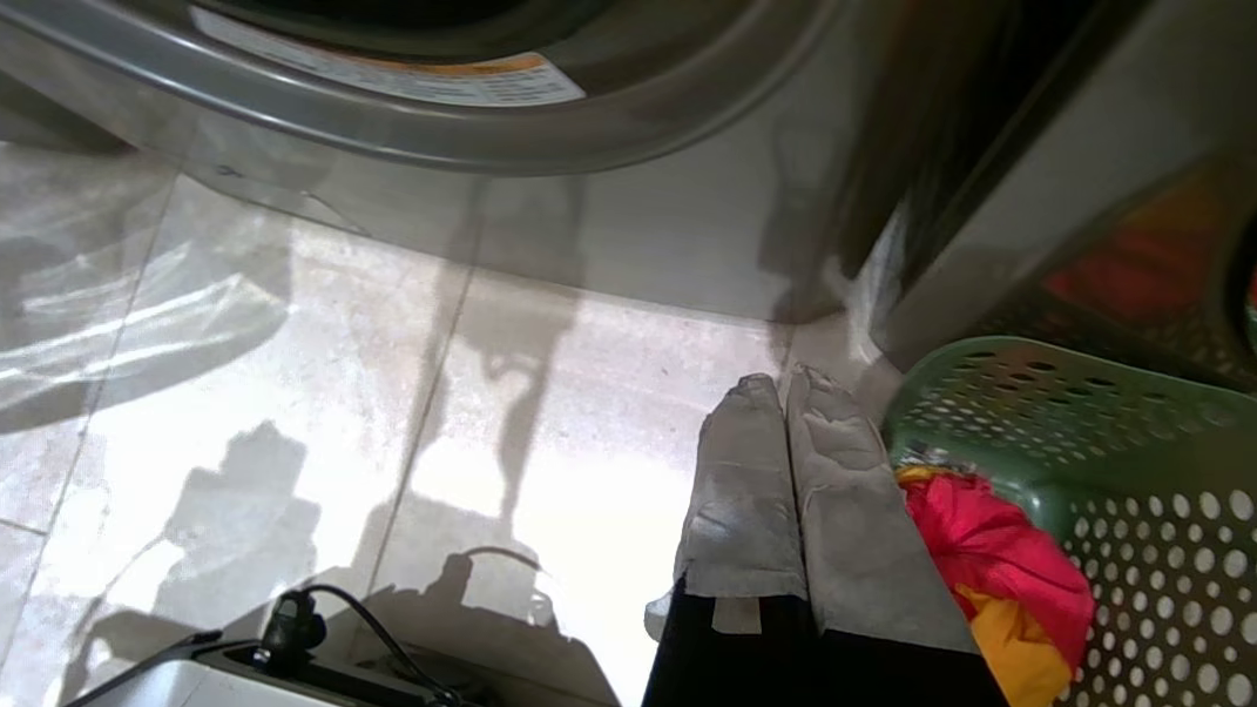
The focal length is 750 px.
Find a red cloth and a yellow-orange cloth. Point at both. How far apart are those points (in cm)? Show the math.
Red cloth: pixel (998, 553), depth ≈ 60.2 cm
Yellow-orange cloth: pixel (1021, 662), depth ≈ 60.0 cm
Difference across the image ≈ 9.0 cm
Depth difference = 60.2 − 60.0 = 0.2 cm
Straight-line distance = √(difference across the image² + depth difference²) = √(9.0² + 0.2²) = 9.0 cm
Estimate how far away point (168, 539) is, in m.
0.732
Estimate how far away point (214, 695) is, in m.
0.480
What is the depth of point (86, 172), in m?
0.761
